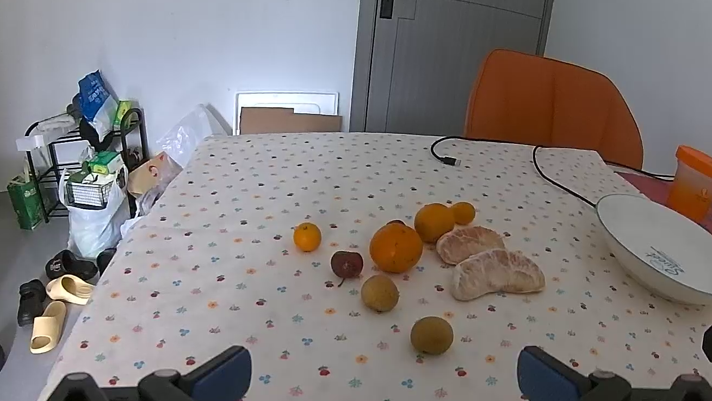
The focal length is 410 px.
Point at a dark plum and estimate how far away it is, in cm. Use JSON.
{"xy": [346, 263], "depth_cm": 32.0}
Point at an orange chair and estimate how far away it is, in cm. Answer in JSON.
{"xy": [551, 108], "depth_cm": 86.3}
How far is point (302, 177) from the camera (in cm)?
48.0
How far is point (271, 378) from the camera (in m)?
0.24
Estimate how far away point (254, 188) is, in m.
0.45
